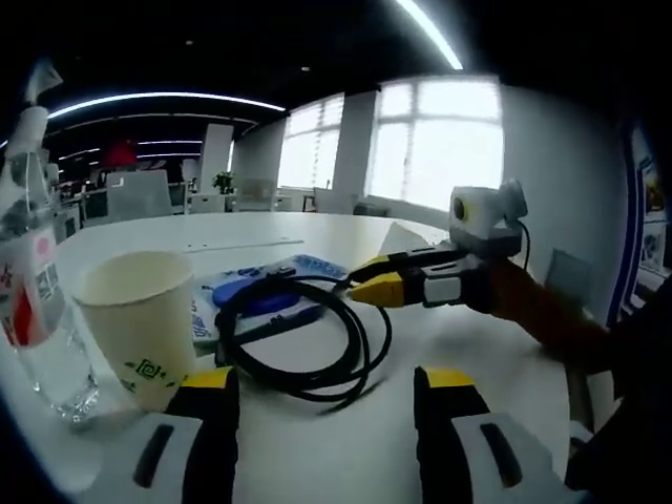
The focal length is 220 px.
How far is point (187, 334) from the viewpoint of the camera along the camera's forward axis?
0.09 m

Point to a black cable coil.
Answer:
(226,341)

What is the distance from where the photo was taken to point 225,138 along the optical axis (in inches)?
183.31

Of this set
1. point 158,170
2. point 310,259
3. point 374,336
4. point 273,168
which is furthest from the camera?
point 273,168

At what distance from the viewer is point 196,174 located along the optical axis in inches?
183.70

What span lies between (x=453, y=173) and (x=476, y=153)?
1.203 ft

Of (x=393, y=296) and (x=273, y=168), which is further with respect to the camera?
(x=273, y=168)

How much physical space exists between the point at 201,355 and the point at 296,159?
4.53 metres

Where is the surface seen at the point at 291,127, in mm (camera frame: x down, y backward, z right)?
(-3059, -4132, -885)

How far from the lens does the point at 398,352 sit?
0.18 m

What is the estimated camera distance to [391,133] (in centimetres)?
248.1

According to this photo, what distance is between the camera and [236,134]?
5.16 meters

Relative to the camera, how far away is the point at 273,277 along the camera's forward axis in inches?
8.94

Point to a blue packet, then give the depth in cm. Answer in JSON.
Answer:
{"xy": [275, 303], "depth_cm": 20.9}

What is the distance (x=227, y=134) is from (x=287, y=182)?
2.54m

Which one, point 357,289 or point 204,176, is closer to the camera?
point 357,289

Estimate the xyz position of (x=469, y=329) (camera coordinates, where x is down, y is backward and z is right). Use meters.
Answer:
(0.076, -0.229, 0.171)

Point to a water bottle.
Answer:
[26, 315]

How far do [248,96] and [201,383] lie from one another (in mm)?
4981

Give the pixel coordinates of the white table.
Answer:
(315, 236)

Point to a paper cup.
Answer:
(137, 326)

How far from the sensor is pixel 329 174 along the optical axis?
343.4 cm
